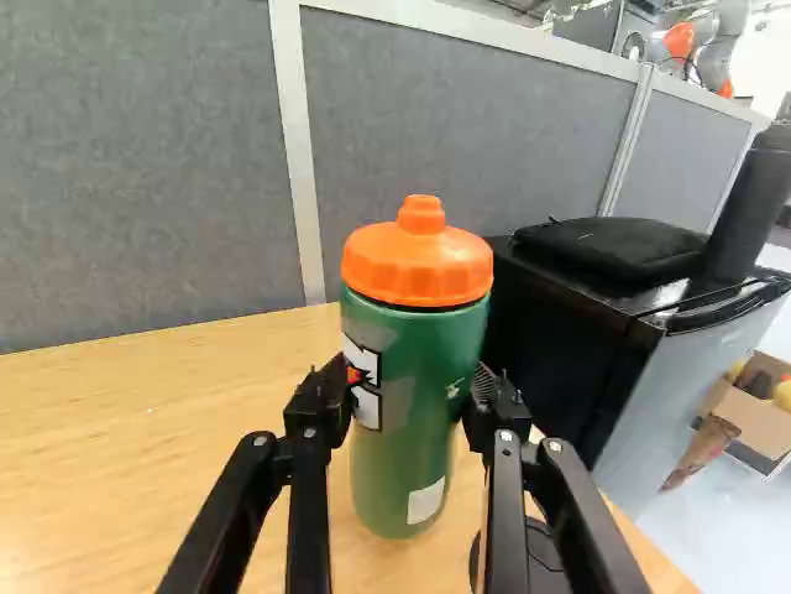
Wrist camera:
(1) What's the green bottle at pixel (402, 464)'s width, in metres?
Solution: 0.057
(2) Is the green bottle at pixel (402, 464) farther from the camera than the small white label at pixel (428, 501), or is it the other way around?
Solution: small white label
(3) For the log: distance between the green bottle at pixel (402, 464) and the small white label at pixel (428, 501), in metres?
Solution: 0.046
